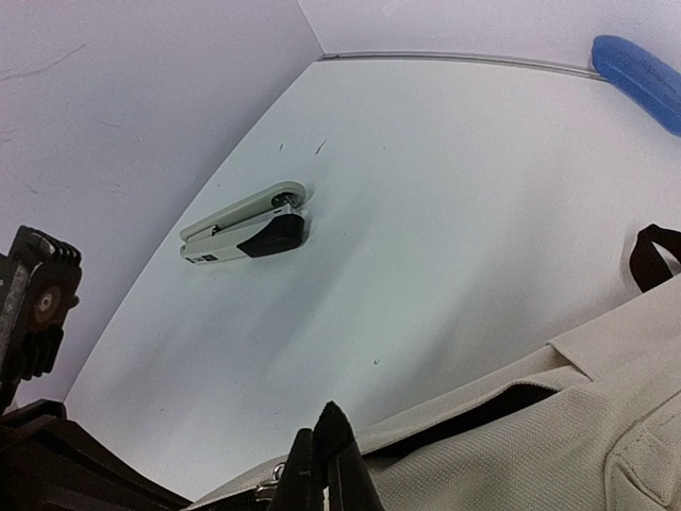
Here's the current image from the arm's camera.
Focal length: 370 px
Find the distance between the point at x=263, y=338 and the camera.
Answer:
About 30.9 centimetres
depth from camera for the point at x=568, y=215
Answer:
About 25.1 centimetres
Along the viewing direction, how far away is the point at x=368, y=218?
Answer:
About 33.2 centimetres
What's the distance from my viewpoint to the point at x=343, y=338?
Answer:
About 27.9 centimetres
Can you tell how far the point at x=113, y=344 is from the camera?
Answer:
About 39.1 centimetres
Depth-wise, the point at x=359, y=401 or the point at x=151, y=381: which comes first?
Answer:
The point at x=359, y=401
